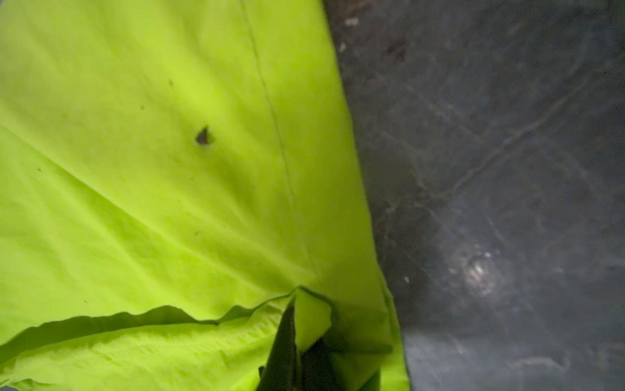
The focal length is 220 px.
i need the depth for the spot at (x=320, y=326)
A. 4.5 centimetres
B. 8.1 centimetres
B
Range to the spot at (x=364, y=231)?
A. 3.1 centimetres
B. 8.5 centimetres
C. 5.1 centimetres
B
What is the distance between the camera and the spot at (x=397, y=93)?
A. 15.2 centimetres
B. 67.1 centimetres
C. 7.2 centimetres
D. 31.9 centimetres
C
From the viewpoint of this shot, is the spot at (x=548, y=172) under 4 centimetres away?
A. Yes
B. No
B
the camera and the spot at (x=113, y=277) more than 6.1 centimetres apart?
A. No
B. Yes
B
